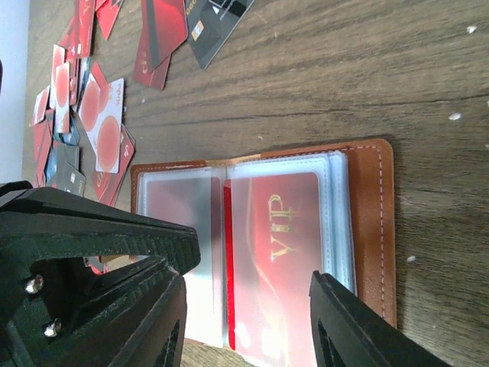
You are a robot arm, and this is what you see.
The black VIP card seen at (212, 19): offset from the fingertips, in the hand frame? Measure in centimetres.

left by 2.2 cm, up by 8.6 cm, forward by 13.6 cm

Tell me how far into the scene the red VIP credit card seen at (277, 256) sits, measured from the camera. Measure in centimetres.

about 13.0 cm

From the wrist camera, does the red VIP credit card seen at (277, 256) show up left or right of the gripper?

right

